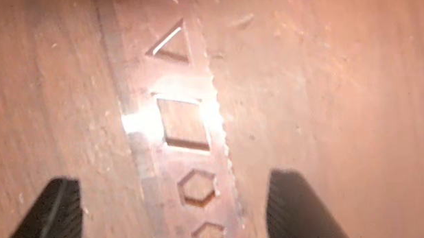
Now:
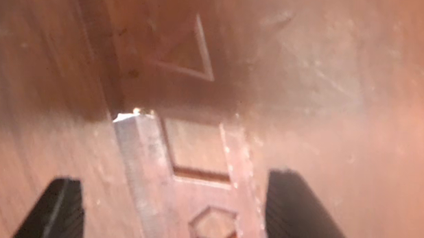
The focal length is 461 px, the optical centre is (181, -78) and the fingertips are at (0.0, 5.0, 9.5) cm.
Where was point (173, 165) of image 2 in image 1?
[165, 137]
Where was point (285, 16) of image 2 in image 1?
[246, 20]
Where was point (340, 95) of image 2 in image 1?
[288, 79]
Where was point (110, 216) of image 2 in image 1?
[116, 181]
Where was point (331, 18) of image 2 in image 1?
[280, 21]
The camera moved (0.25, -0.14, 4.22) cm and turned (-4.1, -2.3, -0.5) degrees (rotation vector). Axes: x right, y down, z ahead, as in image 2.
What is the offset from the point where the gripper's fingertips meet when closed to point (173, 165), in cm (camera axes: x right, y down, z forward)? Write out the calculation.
Same point in image 1: (165, 137)
Lens distortion: small
Corrected for the turn = (165, 137) rotated by (4.1, 2.3, 0.5) degrees = (182, 98)
Disparity in y = 98 - 165 = -67 px
Pixels from centre = 98 - (-78) = 176 px
Depth = (focal length * move down - pixels from centre * move ahead) / disparity = (461 * (-0.14) - 176 * 4.22) / (-67) = (-64.54 - 742.72) / (-67) = -807.26 / (-67) = 12.0 cm
Right of the camera: about -0.2 cm
Down from the camera: about 6.0 cm
Offset = (right, down, depth) - fingertips = (-0.2, 6.0, 12.0) - (0.0, 5.0, 9.5) = (-0.2, 1.0, 2.5) cm
Would the fingertips close on that exact spot? no
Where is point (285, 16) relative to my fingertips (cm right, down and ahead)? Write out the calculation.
Same point in image 1: (246, 20)
Lens distortion: small, but non-square pixels can throw off triangulation
Depth: about 10.8 cm
Right of the camera = (x - centre x) * depth / focal length = (285 - 181) * 10.8 / 461 = 2.4 cm
Down from the camera = (y - centre y) * depth / focal length = (16 - (-78)) * 10.8 / 461 = 2.2 cm
Offset = (right, down, depth) - fingertips = (2.4, 2.2, 10.8) - (0.0, 5.0, 9.5) = (2.4, -2.8, 1.3) cm
Would the fingertips close on that exact spot? no
